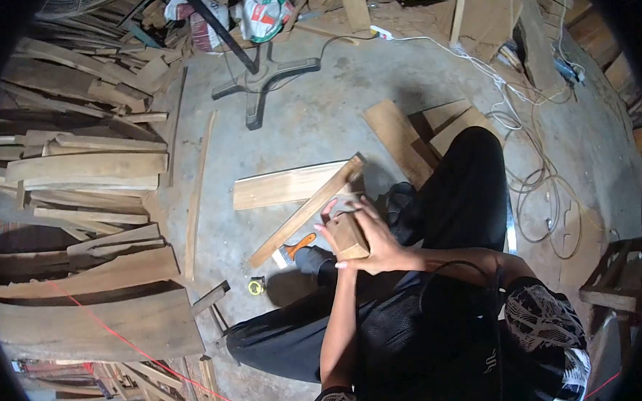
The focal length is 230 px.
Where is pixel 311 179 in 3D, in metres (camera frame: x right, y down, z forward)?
(-0.036, -0.078, 0.843)

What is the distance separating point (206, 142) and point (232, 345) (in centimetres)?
94.8

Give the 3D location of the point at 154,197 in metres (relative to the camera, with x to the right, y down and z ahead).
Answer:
(-0.998, -0.030, 1.074)

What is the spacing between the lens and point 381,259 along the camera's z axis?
1.239 feet

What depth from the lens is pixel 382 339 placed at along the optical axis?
1.083ft

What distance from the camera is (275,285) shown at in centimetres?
81.9

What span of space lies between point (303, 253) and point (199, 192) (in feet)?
1.990

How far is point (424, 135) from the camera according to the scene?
76.4 centimetres

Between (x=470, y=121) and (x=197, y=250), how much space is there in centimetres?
130.2

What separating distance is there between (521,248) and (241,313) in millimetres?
1181

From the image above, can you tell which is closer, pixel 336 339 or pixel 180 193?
pixel 336 339

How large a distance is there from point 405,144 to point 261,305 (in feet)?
2.757

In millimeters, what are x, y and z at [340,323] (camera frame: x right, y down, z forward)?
(40, 245, 399)

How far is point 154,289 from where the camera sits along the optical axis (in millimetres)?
806

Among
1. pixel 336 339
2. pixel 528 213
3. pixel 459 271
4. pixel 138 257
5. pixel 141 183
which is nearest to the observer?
pixel 459 271

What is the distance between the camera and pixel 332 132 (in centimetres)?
87.2

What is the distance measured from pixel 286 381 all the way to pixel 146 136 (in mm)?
1510

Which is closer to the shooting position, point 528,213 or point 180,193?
point 528,213

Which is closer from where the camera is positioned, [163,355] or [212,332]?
[163,355]

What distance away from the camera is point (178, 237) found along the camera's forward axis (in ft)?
3.176

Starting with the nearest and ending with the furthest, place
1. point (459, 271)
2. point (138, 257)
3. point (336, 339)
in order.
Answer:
point (459, 271)
point (336, 339)
point (138, 257)

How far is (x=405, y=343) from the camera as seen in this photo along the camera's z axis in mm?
302

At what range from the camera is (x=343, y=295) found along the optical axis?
1.391 ft
